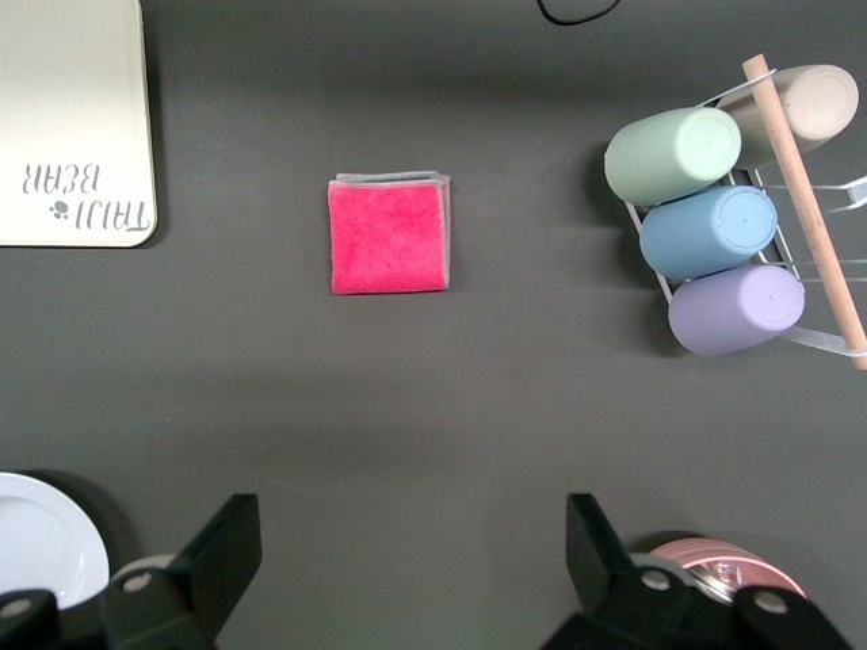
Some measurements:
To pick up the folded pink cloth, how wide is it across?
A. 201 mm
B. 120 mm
B. 120 mm
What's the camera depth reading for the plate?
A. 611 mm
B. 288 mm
A. 611 mm
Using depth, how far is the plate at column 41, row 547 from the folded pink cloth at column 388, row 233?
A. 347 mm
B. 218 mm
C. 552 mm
C. 552 mm
